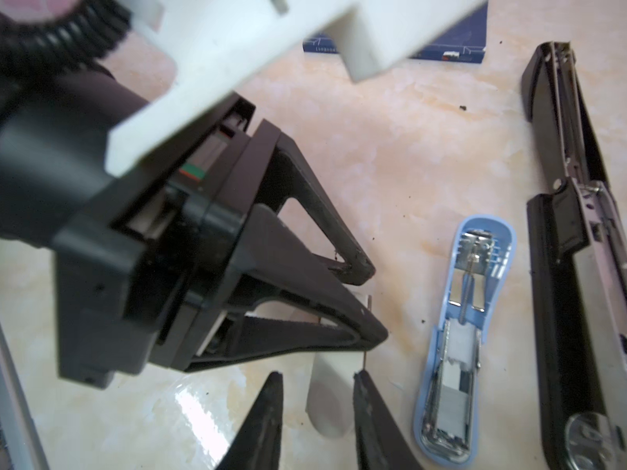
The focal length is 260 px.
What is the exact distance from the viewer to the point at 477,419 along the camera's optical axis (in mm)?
125

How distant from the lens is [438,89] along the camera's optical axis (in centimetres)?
24.4

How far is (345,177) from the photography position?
20.9 cm

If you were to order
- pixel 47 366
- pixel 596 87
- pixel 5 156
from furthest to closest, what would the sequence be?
pixel 596 87 > pixel 47 366 > pixel 5 156

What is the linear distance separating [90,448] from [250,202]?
17.2 cm

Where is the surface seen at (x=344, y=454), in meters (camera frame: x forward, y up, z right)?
(0.130, -0.102, 0.015)

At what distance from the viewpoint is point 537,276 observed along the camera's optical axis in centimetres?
15.4

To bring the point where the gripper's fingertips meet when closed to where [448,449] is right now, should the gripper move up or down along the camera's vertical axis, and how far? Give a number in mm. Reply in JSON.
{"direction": "down", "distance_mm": 38}

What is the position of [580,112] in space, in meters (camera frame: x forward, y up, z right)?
(0.179, 0.079, 0.183)

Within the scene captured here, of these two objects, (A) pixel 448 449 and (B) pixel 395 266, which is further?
(B) pixel 395 266

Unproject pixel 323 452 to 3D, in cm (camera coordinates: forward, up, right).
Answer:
(13.1, -10.2, 0.5)

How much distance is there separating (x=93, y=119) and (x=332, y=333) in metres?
0.104

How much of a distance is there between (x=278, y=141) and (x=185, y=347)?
79mm

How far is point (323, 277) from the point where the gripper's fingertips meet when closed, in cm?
3.8

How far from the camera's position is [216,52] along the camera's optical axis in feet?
0.202

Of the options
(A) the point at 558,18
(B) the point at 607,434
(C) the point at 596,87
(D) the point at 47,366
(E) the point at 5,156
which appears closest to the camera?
(E) the point at 5,156

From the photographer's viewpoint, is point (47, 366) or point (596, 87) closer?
point (47, 366)

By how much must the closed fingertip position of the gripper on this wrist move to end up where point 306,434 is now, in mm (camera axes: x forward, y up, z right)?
(41, -46, -3)

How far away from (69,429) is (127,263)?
6.84 inches

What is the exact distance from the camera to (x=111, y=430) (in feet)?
0.482

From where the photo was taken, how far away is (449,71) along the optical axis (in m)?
0.254

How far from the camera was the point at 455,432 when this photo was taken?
0.385 feet

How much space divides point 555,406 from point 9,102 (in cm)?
22.4

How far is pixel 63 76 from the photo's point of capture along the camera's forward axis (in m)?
0.072

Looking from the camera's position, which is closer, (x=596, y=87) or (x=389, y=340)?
(x=389, y=340)

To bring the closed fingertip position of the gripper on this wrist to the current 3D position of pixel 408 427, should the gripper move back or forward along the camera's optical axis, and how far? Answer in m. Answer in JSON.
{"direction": "forward", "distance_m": 0.038}

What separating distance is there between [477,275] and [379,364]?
0.229 feet
